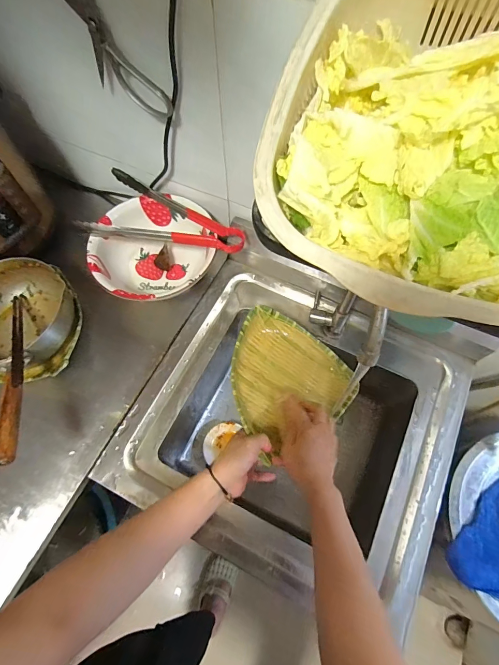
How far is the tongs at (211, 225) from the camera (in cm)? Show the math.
Edge pixels: (111, 172), (245, 239)
True size ≈ 27.2 cm
Size in pixels = sqrt((245 - 111)^2 + (239 - 172)^2) = 150 px
Focal length ≈ 350 px
Depth = focal length * true size / size in pixels = 350 * 27.2 / 150 = 63.5 cm
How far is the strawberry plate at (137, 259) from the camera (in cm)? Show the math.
Edge pixels: (86, 250), (215, 250)
True size ≈ 24.8 cm
Size in pixels = 215 - 86 = 129 px
Depth = focal length * true size / size in pixels = 350 * 24.8 / 129 = 67.3 cm
